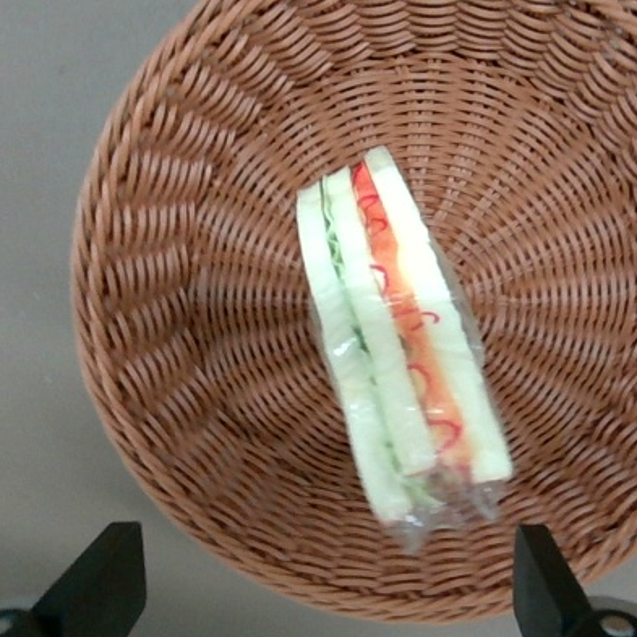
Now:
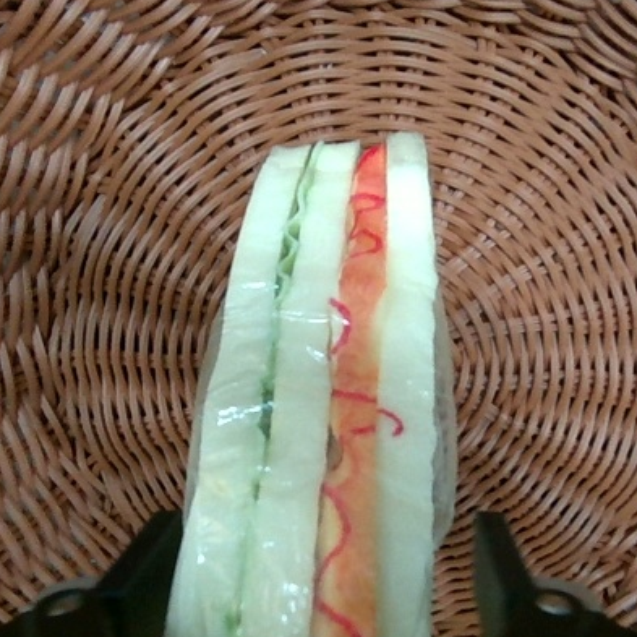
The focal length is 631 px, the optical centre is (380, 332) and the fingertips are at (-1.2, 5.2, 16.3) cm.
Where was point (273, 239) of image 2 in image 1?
[322, 246]
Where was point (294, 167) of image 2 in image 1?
[316, 199]
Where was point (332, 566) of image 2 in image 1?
[428, 399]
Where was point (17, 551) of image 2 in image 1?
[246, 506]
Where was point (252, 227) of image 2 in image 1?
[306, 244]
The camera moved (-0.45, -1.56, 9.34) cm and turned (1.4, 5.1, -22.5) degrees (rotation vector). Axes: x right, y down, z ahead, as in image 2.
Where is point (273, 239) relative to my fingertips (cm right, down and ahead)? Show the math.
Match in image 1: (322, 246)
Lens distortion: small
With the camera's turn undone = (322, 246) rotated by (-1.4, -5.1, 22.5) degrees = (301, 234)
Disparity in x = 301 − 273 = 28 px
Pixels from centre = 301 − 380 = -79 px
Depth = (focal length × move right − pixels from centre × move ahead) / disparity = (631 × (-0.45) − (-79) × 9.34) / 28 = (-283.95 − (-737.86)) / 28 = 453.91 / 28 = 16.2 cm
Right of the camera = (x − centre x) × depth / focal length = (273 − 380) × 16.2 / 631 = -2.7 cm
Down from the camera = (y − centre y) × depth / focal length = (239 − 332) × 16.2 / 631 = -2.4 cm
From the fingertips = (right, down, depth) − fingertips = (-2.7, -2.4, 16.2) − (-1.2, 5.2, 16.3) = (-1.5, -7.6, -0.1) cm
Between the fingers? no
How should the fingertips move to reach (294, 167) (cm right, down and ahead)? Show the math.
Match in image 1: (316, 199)
Lens distortion: small
With the camera's turn undone = (316, 199) rotated by (-1.4, -5.1, 22.5) degrees = (314, 188)
Disparity in y = 188 − 167 = 21 px
Pixels from centre = 188 − 332 = -144 px
Depth = (focal length × move down − pixels from centre × move ahead) / disparity = (631 × (-1.56) − (-144) × 9.34) / 21 = (-984.36 − (-1344.96)) / 21 = 360.6 / 21 = 17.2 cm
Right of the camera = (x − centre x) × depth / focal length = (294 − 380) × 17.2 / 631 = -2.3 cm
Down from the camera = (y − centre y) × depth / focal length = (167 − 332) × 17.2 / 631 = -4.5 cm
From the fingertips = (right, down, depth) − fingertips = (-2.3, -4.5, 17.2) − (-1.2, 5.2, 16.3) = (-1.1, -9.7, 0.9) cm
Between the fingers? no
